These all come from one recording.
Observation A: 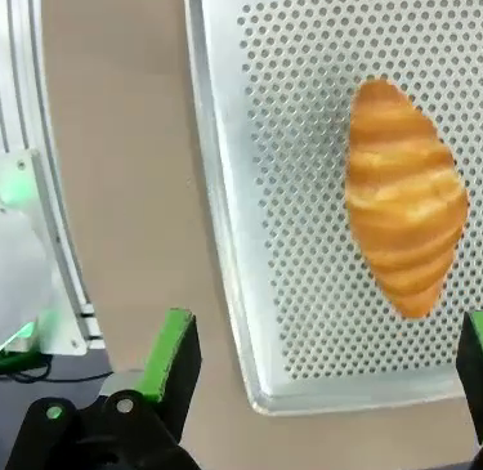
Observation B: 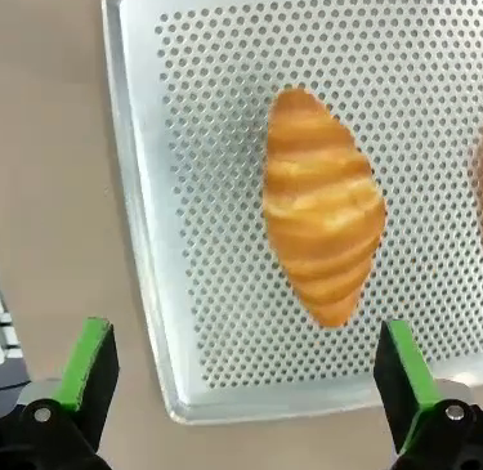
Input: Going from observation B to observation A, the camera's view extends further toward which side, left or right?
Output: Left.
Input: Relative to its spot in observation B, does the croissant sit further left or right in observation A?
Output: Right.
